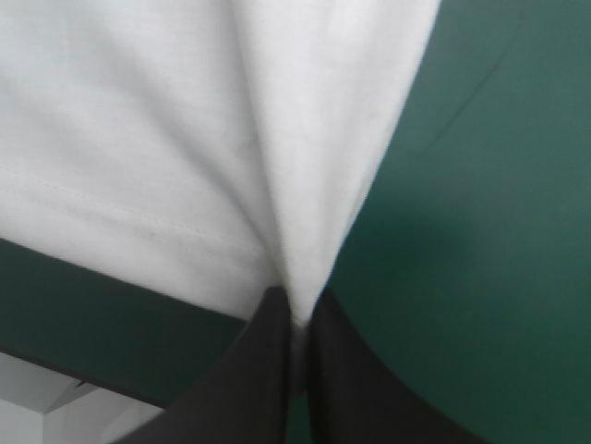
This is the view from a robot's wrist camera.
(1) Find the distance between point (533,298) and the camera.
(A) 30.3 cm
(B) 7.0 cm
(C) 14.5 cm
(D) 63.3 cm
Solution: (C) 14.5 cm
(2) Compute the depth of point (570,248) in camera coordinates.
(A) 57.7 cm
(B) 14.2 cm
(C) 28.6 cm
Solution: (B) 14.2 cm
(3) How far is point (487,161) from me, looking through this camera?
(A) 13.6 cm
(B) 8.1 cm
(C) 22.6 cm
Solution: (A) 13.6 cm
(4) Depth reading at point (352,24)?
(A) 29.4 cm
(B) 46.0 cm
(C) 12.0 cm
(D) 18.8 cm
Solution: (C) 12.0 cm
(5) What distance is point (492,282) from the camera at?
(A) 20.5 cm
(B) 14.5 cm
Solution: (B) 14.5 cm
(6) Find out if point (451,112) is farther than 6 cm from the camera
(A) Yes
(B) No
Solution: (A) Yes
